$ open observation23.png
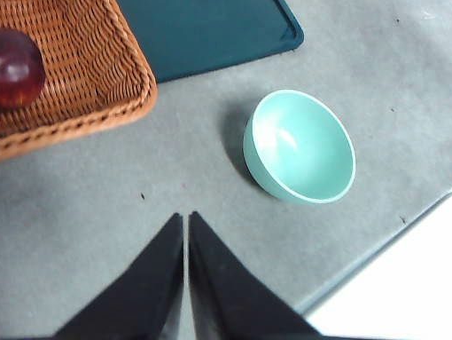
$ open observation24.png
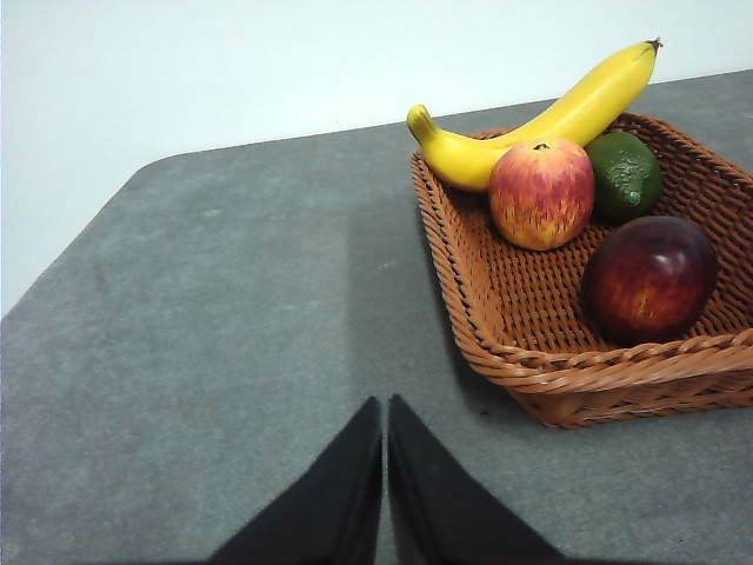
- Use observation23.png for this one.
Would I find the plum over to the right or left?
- left
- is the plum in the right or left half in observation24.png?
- right
